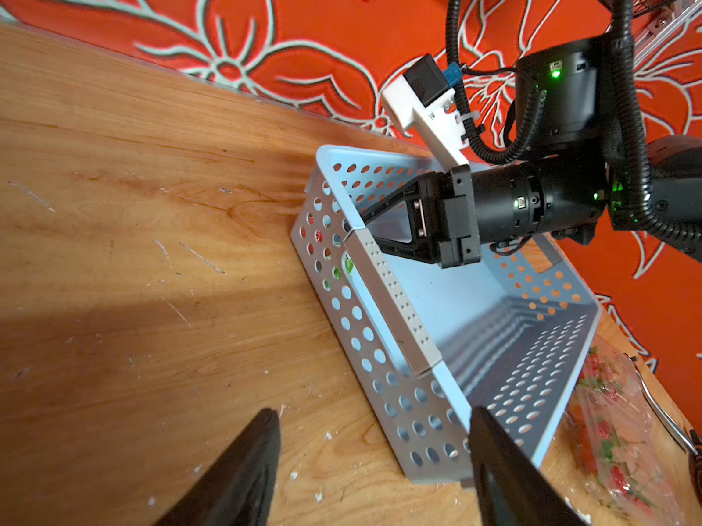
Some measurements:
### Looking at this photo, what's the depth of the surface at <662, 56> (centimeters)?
roughly 50.6 centimeters

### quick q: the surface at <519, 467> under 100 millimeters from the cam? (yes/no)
yes

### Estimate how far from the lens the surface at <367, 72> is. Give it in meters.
roughly 0.389 meters

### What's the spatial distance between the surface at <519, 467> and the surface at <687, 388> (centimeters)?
roughly 77.9 centimeters

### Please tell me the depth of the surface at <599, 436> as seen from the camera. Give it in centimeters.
roughly 27.4 centimeters

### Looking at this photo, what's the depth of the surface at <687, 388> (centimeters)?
roughly 52.1 centimeters

